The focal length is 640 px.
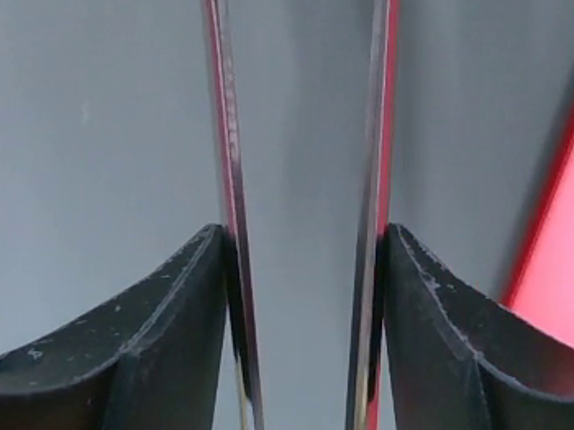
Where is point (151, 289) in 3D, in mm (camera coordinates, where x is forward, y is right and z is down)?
(105, -21, 12)

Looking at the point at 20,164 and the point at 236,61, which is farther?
the point at 20,164

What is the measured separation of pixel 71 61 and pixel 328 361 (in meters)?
0.123

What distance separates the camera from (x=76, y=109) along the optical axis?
20.1 centimetres

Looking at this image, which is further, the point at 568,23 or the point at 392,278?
the point at 568,23

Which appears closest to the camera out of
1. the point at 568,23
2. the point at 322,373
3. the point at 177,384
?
the point at 177,384

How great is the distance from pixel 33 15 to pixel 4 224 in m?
0.070

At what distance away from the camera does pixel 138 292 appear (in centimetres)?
10.4

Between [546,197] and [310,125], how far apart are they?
0.070 metres

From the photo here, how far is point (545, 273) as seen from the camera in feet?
0.603

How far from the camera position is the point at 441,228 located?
188 mm

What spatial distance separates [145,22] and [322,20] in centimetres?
5.3

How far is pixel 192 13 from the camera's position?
184 mm

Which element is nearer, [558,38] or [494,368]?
[494,368]

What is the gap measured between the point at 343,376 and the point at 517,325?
0.126m

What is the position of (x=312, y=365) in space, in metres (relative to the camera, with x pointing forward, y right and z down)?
(0.211, 0.008, 0.048)

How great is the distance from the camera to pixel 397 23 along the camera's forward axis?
0.173 m

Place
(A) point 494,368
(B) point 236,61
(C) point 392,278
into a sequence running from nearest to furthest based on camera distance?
(A) point 494,368 < (C) point 392,278 < (B) point 236,61

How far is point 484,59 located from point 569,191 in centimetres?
4.4

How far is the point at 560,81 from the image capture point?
169 millimetres

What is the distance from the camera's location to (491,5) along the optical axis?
16.7 cm

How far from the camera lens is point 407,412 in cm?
11.3

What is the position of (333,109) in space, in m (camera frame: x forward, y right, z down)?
(0.184, 0.014, -0.031)
